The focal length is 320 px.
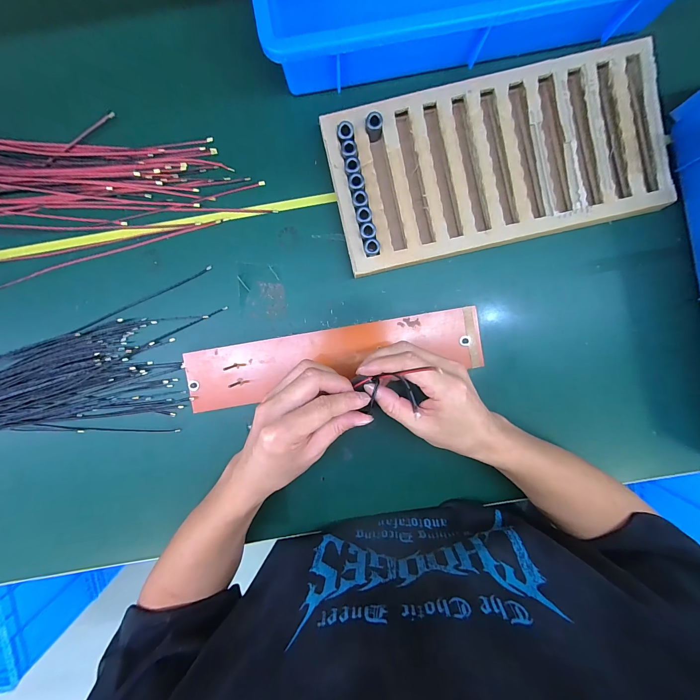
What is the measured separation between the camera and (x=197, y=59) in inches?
14.04

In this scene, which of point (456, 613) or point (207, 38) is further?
point (207, 38)

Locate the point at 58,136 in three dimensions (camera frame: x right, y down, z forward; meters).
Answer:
(-0.330, -0.241, 0.357)

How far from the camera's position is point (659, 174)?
1.105ft

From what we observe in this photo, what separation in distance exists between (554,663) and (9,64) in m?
0.748

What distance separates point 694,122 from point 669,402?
300mm

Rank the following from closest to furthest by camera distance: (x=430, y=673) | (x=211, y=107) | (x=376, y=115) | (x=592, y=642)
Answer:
(x=430, y=673), (x=592, y=642), (x=376, y=115), (x=211, y=107)

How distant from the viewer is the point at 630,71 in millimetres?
331

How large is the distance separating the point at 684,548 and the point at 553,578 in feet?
0.469

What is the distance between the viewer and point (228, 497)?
30.2 centimetres

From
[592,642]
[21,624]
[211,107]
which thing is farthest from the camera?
[21,624]

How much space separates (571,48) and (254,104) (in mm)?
358

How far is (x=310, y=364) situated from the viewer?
29.6 centimetres

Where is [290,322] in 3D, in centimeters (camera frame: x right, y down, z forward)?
(-7.2, -3.2, 37.7)

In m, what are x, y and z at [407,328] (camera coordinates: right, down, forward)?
(0.067, -0.025, 0.366)

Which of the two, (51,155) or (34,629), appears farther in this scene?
(34,629)

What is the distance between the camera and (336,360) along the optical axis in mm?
373

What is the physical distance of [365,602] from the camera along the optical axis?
25.0 centimetres

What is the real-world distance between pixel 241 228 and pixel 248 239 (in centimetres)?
1.5

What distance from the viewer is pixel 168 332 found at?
37.3 centimetres

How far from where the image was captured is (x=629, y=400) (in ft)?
1.243

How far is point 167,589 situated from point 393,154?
0.508 m

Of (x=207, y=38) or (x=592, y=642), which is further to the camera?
(x=207, y=38)
